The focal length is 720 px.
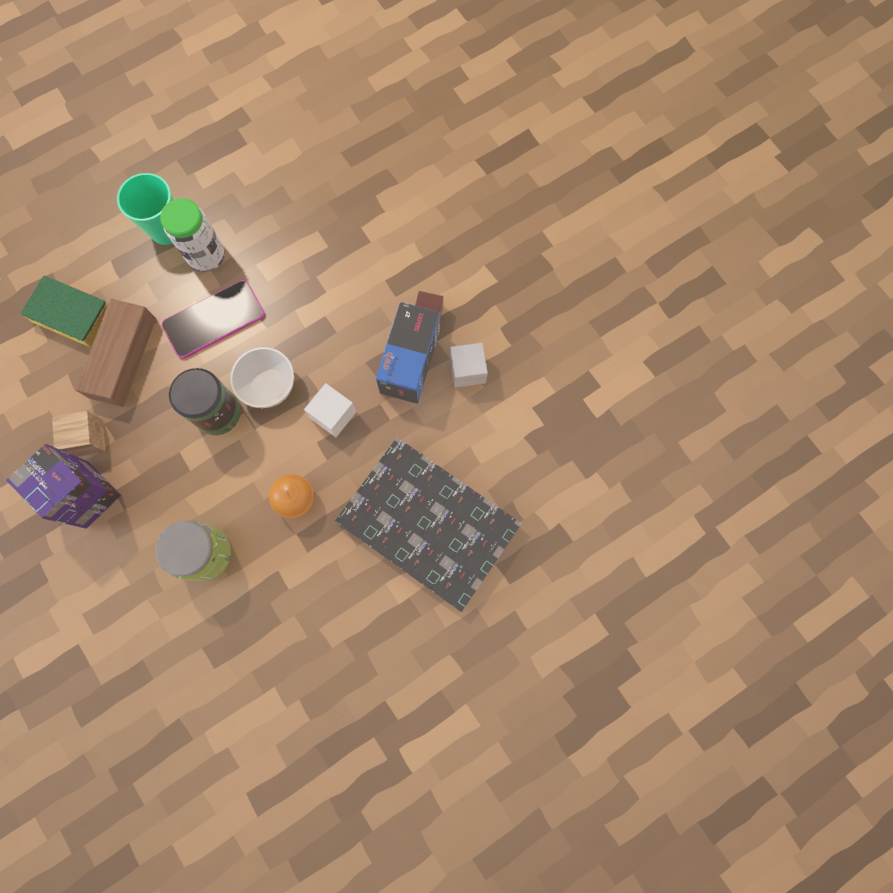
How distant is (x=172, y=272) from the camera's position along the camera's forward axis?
1.170m

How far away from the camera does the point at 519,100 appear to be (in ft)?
4.094

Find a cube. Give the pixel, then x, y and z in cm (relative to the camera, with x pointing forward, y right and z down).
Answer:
(330, 410), at (106.7, -17.2, -5.4)

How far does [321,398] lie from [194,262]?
31.1 centimetres

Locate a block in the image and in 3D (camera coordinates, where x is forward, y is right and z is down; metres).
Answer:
(79, 433), at (1.056, -0.542, -0.019)

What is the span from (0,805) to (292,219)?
0.968 m

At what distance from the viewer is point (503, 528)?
105.7 centimetres

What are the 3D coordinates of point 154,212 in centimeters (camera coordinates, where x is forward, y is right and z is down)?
(117.7, -47.9, -38.4)

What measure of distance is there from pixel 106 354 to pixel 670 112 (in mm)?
1019

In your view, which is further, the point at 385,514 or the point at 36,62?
the point at 36,62

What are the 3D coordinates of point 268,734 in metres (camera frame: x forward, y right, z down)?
(1.014, -0.252, 0.408)

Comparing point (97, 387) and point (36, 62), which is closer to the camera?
point (97, 387)

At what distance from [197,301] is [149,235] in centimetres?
12.7

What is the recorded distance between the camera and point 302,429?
3.652 feet

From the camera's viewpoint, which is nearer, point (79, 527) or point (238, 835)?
point (238, 835)

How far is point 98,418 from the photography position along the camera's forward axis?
1.099 metres

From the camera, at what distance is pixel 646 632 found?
3.444 ft

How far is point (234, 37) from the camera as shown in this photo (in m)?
1.271

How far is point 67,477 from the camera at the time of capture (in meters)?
0.968
